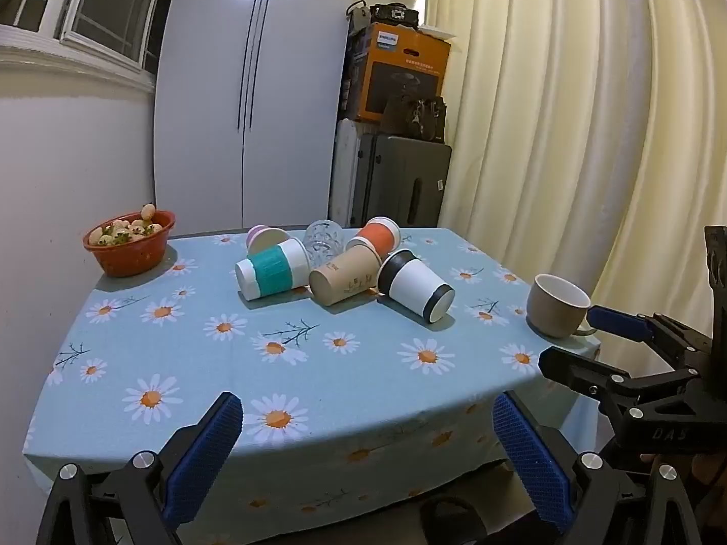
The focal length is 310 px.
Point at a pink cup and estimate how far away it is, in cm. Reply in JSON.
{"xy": [265, 237], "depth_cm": 44.3}
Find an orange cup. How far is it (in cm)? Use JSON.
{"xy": [376, 235], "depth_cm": 52.7}
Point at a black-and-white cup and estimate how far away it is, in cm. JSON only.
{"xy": [418, 285], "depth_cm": 40.2}
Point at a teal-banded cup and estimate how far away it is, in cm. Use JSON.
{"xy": [273, 268], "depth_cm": 39.2}
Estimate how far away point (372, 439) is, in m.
0.276
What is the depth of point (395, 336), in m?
0.384
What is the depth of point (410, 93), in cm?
123.1
